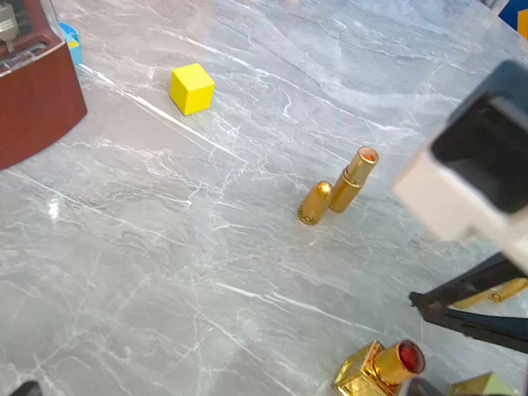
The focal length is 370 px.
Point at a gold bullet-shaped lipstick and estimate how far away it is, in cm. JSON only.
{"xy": [355, 174], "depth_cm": 28.6}
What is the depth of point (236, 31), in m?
0.46
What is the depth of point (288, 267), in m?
0.27
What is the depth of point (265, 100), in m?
0.39
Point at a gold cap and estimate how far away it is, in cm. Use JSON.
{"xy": [316, 203], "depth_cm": 28.7}
